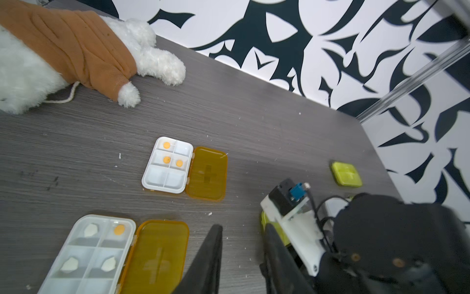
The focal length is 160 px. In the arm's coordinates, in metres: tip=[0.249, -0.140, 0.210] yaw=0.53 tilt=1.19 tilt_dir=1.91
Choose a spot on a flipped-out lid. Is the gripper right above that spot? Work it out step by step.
Flipped-out lid: at (206, 184)
Spot straight below the gripper: (183, 262)
Gap right in the image ≈ 0.020 m
Gap up in the image ≈ 0.115 m
Image right, in the arm's axes = (cos(yaw), sin(yaw)) = (cos(0.53), sin(0.53)) = (0.863, 0.506)
Image up, in the arm's axes = (-sin(yaw), cos(yaw)) = (-0.506, 0.863)
Move = gap right × image right + gap up × image up = 0.020 × (0.863, 0.506) + 0.115 × (-0.506, 0.863) = (-0.041, 0.109) m
Target = tip + move = (0.249, -0.140) + (-0.041, 0.109) = (0.208, -0.031) m
Length of the move = √((-0.041)² + 0.109²) = 0.116 m
Lined up (within 0.02 m)? 0.116 ≥ 0.02, so no
